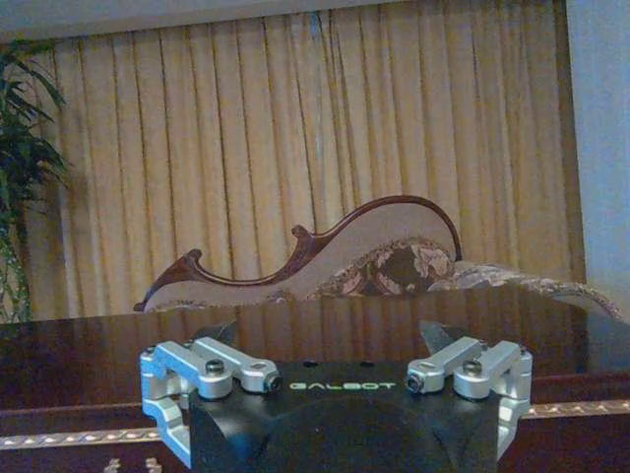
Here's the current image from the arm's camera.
> Report the point-to-point distance between point (526, 321) and point (214, 199). Report lengths in m.
2.21 m
> Report the point-to-point distance between point (81, 271) and point (394, 126). Report lengths in m.
2.28 m
> Say the depth of point (394, 269). Report lengths in m.
1.69 m
> Please report how much more distance separates the camera from point (330, 253) than from point (526, 321). Report lengths in m.
1.41 m
> Looking at this photo, what's the depth of point (394, 126) (m)?
2.49 m
